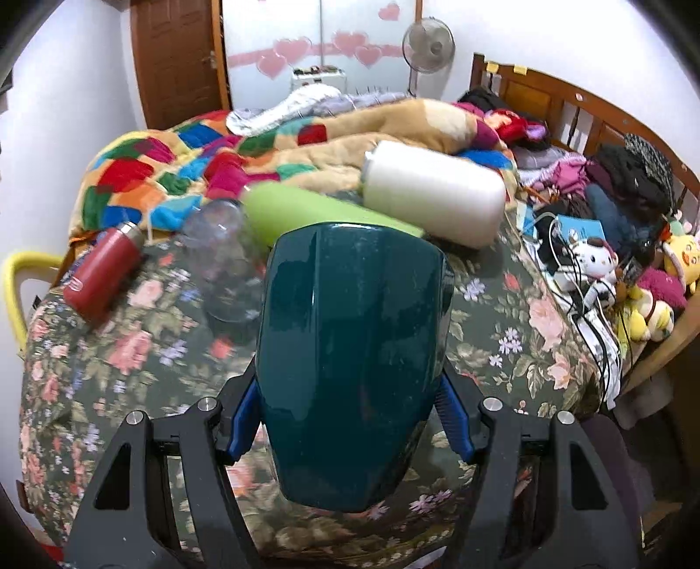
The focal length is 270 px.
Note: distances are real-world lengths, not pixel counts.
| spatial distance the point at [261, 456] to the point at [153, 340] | 14cm. |
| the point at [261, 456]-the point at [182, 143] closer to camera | The point at [261, 456]. |
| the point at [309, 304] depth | 7cm. |
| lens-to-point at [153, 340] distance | 19cm. |
